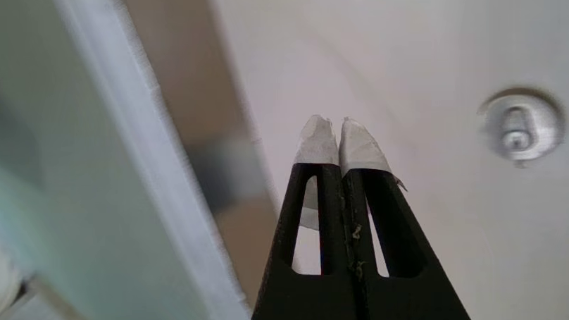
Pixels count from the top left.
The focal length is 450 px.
Prompt: Which object has the greater depth, the surface at (13, 307) or the surface at (10, 216)?
Response: the surface at (13, 307)

Prompt: Estimate depth: the surface at (37, 290).
Response: approximately 64.4 centimetres

Prompt: Identify the one closer to the camera: the surface at (17, 219) or the surface at (46, 314).
Response: the surface at (17, 219)

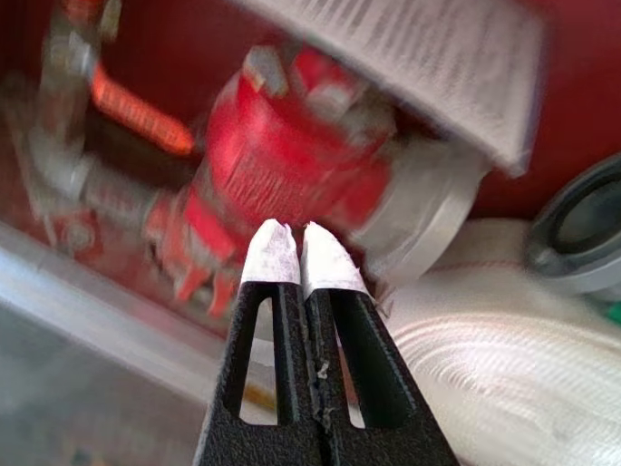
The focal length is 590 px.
Prompt: Which object has the greater depth, the surface at (436, 36) or the surface at (105, 221)?
Response: the surface at (105, 221)

Prompt: Estimate depth: the surface at (448, 15).
Response: approximately 28.1 centimetres

Prompt: Identify the one closer to the camera: the surface at (442, 296) or the surface at (409, 40).
Response: the surface at (409, 40)

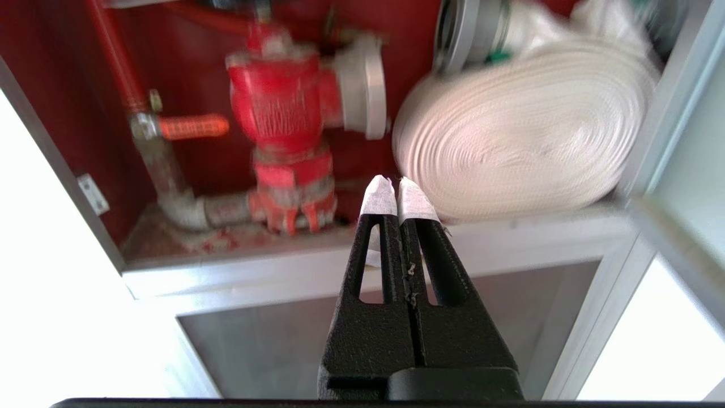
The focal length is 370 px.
Prompt: Which object has the greater depth, the surface at (78, 130) or the surface at (224, 335)?
Response: the surface at (224, 335)

Prompt: Estimate depth: the surface at (208, 348).
Response: approximately 49.4 centimetres

Prompt: Identify the one closer to the camera: the surface at (622, 302) or the surface at (444, 82).
Response: the surface at (444, 82)

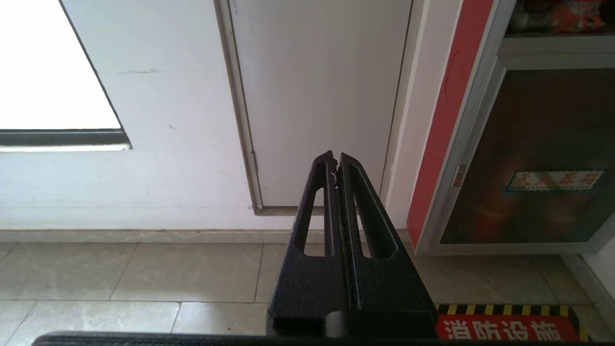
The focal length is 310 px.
Prompt: Which object has the greater depth, the surface at (177, 222) or the surface at (284, 92)?
Response: the surface at (177, 222)

Prompt: Estimate depth: the surface at (334, 86).
Response: approximately 102.3 centimetres

Prompt: Identify the one closer to the camera: the surface at (472, 19) or the surface at (529, 249).
Response: the surface at (472, 19)

